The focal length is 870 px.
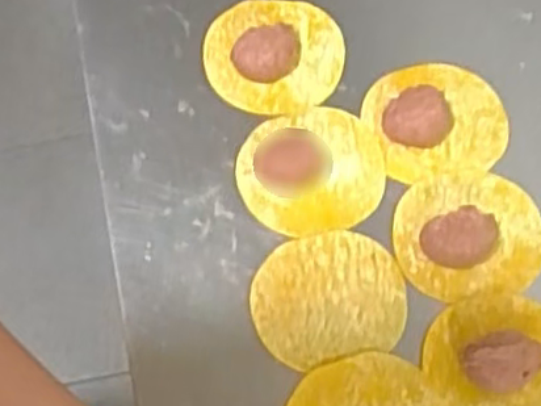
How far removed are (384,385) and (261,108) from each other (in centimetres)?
18.0

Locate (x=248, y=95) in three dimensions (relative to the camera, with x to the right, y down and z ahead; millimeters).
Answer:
(-13, -65, 528)

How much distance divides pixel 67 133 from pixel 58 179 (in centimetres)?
7.3

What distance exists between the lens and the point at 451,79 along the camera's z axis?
52.3 centimetres

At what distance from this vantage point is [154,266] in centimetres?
49.5

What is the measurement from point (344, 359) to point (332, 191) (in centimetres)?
9.8

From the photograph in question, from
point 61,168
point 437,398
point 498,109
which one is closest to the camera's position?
point 437,398

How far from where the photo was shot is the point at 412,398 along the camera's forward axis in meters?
0.462

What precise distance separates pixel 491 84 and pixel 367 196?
107 millimetres

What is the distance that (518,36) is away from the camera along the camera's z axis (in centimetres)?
54.0

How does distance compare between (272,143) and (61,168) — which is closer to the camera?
(272,143)

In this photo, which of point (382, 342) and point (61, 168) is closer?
point (382, 342)

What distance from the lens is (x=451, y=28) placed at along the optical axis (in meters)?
0.556

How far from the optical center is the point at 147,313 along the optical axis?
18.79 inches

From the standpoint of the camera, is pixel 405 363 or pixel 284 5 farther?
pixel 284 5

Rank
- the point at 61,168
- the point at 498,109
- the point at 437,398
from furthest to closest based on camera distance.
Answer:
the point at 61,168 → the point at 498,109 → the point at 437,398

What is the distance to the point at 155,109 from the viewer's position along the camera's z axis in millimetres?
526

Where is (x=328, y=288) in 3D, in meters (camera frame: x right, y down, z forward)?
(0.033, 0.048, 0.484)

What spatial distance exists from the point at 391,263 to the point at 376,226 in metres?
0.023

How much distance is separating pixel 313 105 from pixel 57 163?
0.887 metres

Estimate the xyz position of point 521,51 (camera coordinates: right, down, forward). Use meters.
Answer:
(0.155, -0.093, 0.538)

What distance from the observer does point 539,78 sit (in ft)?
1.754

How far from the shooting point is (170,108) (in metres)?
0.527
